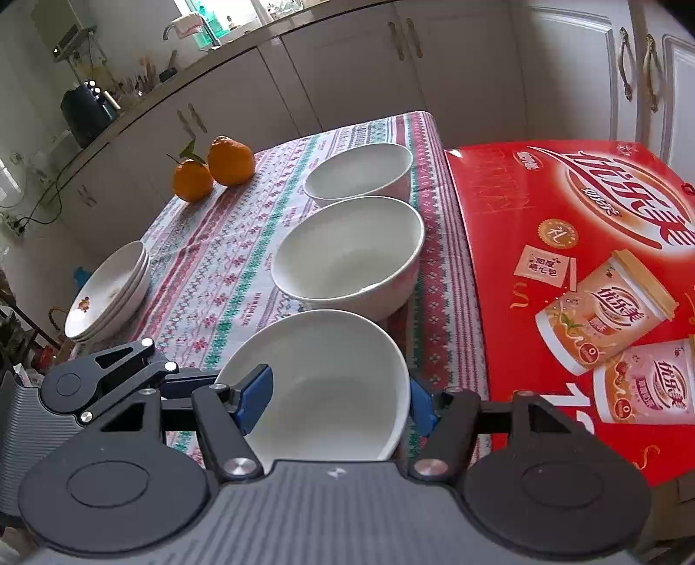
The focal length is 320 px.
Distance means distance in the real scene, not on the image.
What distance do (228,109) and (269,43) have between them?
302 millimetres

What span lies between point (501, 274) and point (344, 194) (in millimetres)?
187

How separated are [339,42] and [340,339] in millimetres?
1058

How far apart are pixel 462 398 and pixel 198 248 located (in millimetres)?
421

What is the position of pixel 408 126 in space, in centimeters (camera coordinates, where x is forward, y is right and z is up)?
(46.3, 11.8, 27.8)

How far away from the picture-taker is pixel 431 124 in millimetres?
450

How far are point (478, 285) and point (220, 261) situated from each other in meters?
0.292

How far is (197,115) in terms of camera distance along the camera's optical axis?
1.019 m

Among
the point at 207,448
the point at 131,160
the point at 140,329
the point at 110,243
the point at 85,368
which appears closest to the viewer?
the point at 207,448

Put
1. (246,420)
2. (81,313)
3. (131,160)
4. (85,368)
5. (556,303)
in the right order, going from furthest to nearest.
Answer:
1. (131,160)
2. (81,313)
3. (556,303)
4. (85,368)
5. (246,420)

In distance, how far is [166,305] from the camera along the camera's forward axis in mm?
362

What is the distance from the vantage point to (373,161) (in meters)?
0.328

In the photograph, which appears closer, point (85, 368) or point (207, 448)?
point (207, 448)

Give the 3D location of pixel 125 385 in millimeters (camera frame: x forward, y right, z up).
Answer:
(152, -120, -50)

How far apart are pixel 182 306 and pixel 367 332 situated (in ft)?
0.899

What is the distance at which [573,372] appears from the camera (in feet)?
0.558

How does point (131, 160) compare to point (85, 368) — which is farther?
point (131, 160)

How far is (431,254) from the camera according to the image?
0.261 metres

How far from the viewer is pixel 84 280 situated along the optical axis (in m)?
1.433

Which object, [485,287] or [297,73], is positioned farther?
[297,73]

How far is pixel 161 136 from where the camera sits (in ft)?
3.541

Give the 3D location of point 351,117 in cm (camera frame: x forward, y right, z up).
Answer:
(101.6, 5.3, 64.0)

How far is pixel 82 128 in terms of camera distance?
1.010 metres
